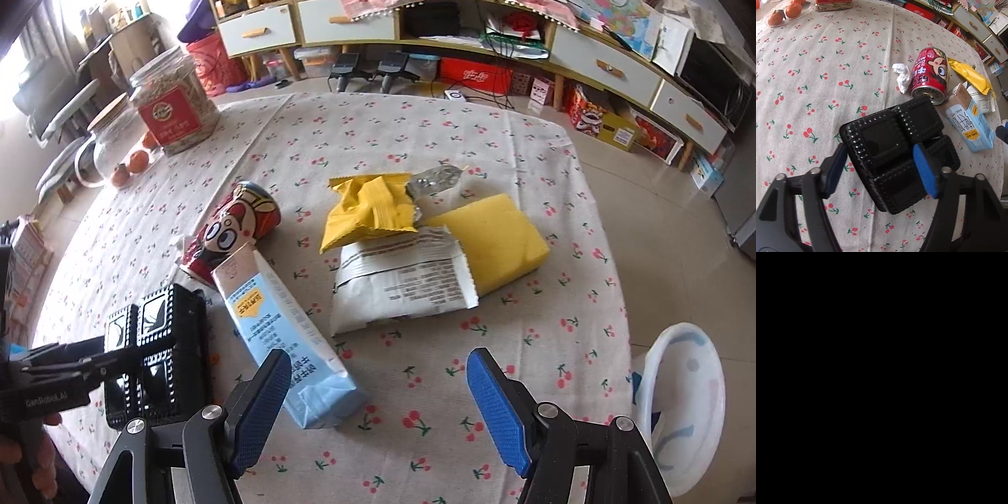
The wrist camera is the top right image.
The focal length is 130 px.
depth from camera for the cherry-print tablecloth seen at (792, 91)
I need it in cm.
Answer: 13.4 cm
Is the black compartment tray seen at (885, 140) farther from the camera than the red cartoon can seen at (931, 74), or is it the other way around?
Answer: the red cartoon can
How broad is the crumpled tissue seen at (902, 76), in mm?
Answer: 19 mm
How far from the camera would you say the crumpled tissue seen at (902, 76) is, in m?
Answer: 0.160 m
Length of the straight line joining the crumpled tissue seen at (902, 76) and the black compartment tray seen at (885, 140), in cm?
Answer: 9.2 cm
